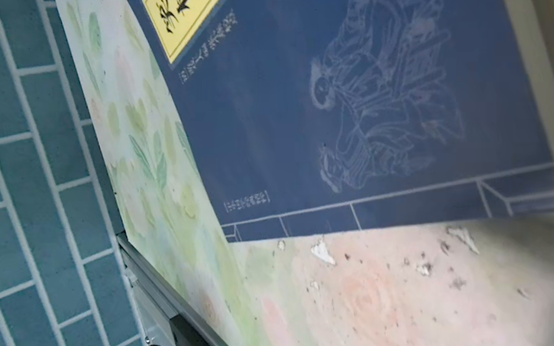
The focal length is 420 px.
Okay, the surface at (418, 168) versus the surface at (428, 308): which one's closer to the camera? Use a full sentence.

In the depth comparison of the surface at (418, 168) and the surface at (428, 308), the closer one is the surface at (418, 168).

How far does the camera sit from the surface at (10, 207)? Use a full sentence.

The surface at (10, 207) lies at roughly 56.2 cm from the camera.

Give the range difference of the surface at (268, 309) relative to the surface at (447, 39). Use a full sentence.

Subtracting the depth of the surface at (447, 39) from that of the surface at (268, 309) gives 16.7 cm.

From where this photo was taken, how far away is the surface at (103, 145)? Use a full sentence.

Relative to the camera, the surface at (103, 145) sits at a depth of 51.0 cm.

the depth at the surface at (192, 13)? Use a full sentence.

From the look of it, the surface at (192, 13) is 18.2 cm from the camera.

